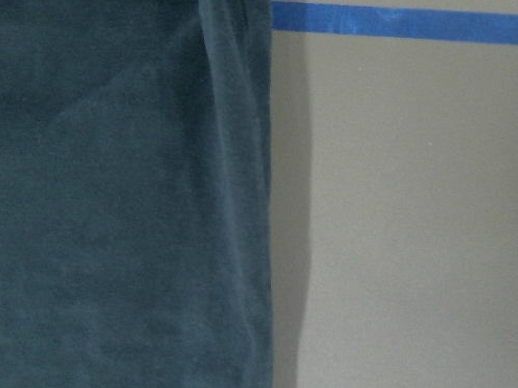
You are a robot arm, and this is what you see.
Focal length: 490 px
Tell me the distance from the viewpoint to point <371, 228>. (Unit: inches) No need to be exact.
about 7 inches

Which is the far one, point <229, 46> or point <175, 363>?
point <175, 363>

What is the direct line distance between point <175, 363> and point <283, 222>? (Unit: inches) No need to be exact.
about 3 inches

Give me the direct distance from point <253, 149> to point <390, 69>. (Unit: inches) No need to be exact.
about 2 inches

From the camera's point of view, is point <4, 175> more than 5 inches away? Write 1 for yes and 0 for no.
1

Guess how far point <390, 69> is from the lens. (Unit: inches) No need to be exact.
about 7 inches

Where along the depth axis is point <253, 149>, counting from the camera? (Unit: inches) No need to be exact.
about 7 inches

